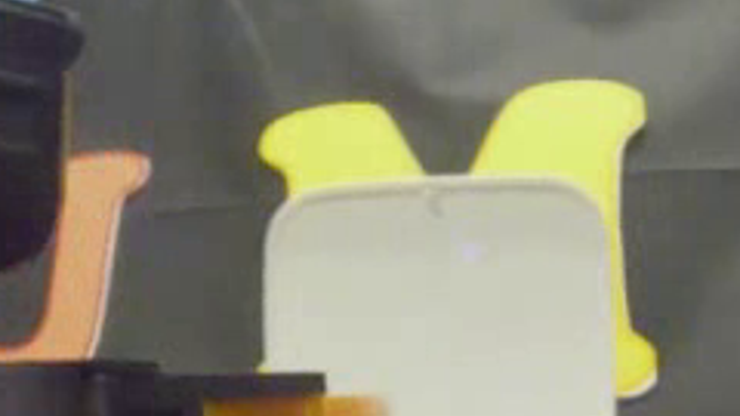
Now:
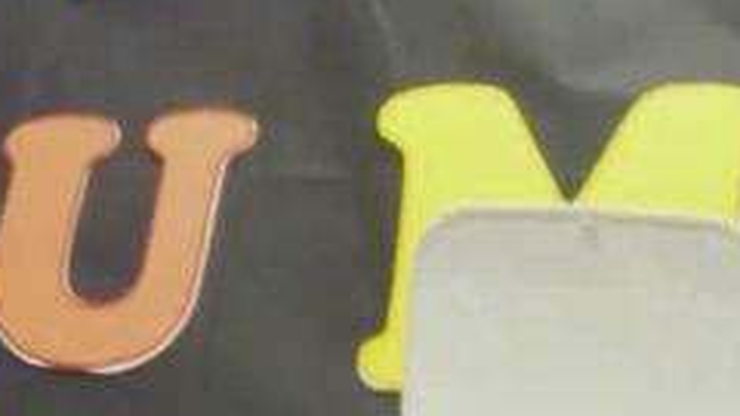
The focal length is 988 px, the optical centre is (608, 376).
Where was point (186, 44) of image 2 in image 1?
[80, 90]
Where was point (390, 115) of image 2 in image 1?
[271, 140]
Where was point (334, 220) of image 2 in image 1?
[225, 247]
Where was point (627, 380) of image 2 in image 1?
[487, 360]
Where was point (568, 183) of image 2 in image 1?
[445, 189]
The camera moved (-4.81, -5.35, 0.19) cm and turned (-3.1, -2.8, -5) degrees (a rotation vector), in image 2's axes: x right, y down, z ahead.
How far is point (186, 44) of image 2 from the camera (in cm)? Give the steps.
Match in image 1: (80, 90)
Lens distortion: too large to triangulate
Depth ≈ 91.1 cm
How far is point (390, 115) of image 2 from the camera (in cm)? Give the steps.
Match in image 1: (271, 140)
Lens distortion: too large to triangulate
Depth ≈ 86.9 cm
